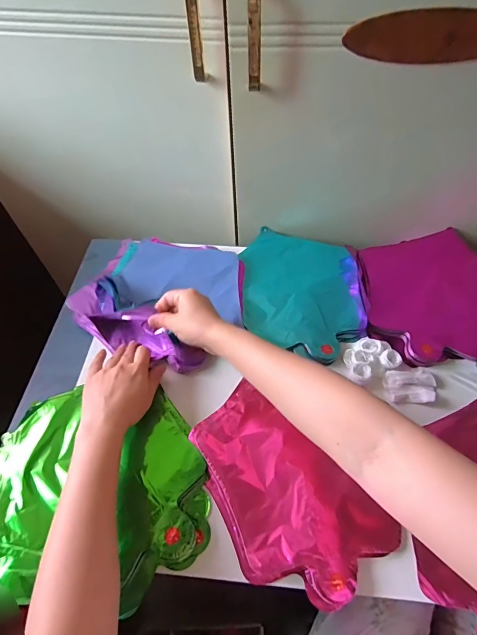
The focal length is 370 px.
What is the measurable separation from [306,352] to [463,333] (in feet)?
0.75

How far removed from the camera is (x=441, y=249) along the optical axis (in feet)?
2.07

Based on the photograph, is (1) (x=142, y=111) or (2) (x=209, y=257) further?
(1) (x=142, y=111)

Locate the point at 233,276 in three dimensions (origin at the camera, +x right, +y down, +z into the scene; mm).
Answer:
(-7, -62, 580)

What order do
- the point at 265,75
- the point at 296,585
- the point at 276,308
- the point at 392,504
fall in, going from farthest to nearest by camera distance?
1. the point at 276,308
2. the point at 265,75
3. the point at 296,585
4. the point at 392,504

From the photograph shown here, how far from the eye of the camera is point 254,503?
0.39m

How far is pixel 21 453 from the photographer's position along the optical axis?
0.44m

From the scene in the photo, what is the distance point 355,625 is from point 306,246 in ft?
1.78

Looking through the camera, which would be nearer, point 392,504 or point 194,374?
point 392,504

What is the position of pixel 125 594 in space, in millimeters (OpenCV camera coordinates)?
(-114, 281, 355)

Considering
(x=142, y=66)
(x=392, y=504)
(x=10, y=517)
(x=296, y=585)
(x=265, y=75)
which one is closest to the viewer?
(x=392, y=504)

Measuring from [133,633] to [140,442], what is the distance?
51.5 cm

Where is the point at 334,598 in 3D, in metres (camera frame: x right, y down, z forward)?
(0.093, 0.273, 0.336)

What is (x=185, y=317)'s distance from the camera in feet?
1.47

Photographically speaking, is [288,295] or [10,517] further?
[288,295]

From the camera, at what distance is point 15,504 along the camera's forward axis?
1.326 feet

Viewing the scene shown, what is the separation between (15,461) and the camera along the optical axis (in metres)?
0.43

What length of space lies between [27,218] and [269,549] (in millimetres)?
757

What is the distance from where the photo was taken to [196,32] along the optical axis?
454 mm

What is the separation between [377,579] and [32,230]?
2.788 ft

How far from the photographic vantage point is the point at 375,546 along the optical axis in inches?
14.49

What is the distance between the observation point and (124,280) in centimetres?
59.4

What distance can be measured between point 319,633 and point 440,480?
358mm
